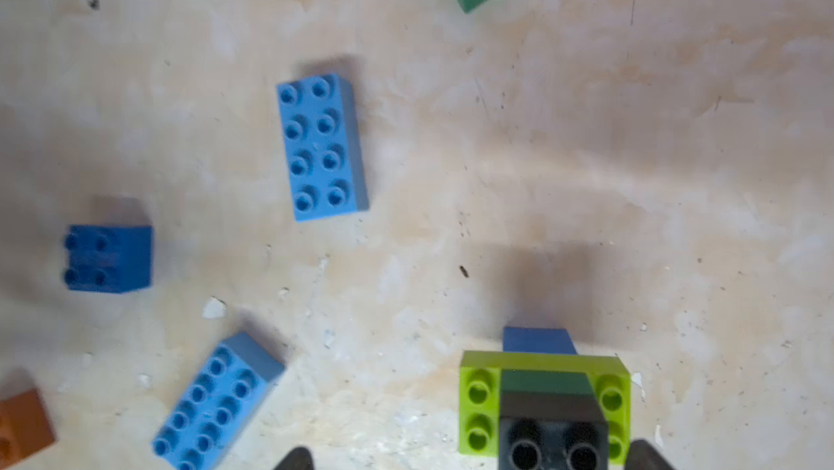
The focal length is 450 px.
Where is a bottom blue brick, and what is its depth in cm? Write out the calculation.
Pixel: (241, 371)
Endpoints: (188, 386), (242, 427)
Size in pixels = √((242 − 188)² + (427 − 386)²) = 68 px
True size ≈ 3.3 cm
Distance = focal length × true size / size in pixels = 450 × 3.3 / 68 = 21.8 cm
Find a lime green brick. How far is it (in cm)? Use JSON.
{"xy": [485, 366], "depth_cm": 17.0}
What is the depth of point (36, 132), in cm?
25.0
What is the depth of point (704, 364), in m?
0.217
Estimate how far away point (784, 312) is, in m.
0.213
